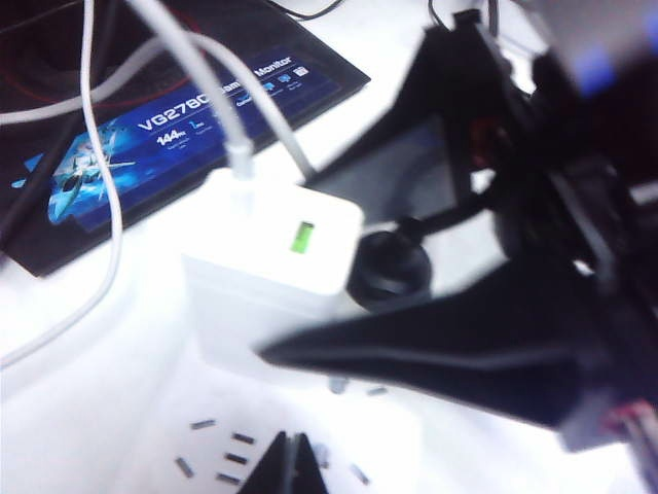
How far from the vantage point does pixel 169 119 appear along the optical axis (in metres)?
0.268

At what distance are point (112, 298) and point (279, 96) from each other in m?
0.160

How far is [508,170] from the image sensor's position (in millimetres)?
144

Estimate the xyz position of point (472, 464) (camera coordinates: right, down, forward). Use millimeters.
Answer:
(53, 86, 186)

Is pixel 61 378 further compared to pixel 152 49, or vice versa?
pixel 152 49

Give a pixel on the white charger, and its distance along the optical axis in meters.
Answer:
(273, 279), 0.117 meters

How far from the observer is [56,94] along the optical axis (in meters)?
0.267

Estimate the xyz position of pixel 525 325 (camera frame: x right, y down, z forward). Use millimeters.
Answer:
(38, 16, 95)

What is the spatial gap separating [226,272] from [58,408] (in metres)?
0.113

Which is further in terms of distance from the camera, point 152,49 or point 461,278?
point 152,49

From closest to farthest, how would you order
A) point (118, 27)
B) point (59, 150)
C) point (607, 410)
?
point (607, 410) < point (59, 150) < point (118, 27)

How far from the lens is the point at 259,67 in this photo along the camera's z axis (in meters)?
0.311

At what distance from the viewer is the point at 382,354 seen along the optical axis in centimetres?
12.1

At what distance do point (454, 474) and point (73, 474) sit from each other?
141 millimetres

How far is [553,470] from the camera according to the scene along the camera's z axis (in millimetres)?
188

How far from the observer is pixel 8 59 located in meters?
0.278

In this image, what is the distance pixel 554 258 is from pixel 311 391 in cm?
12.8

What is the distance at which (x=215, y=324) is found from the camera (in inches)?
5.88
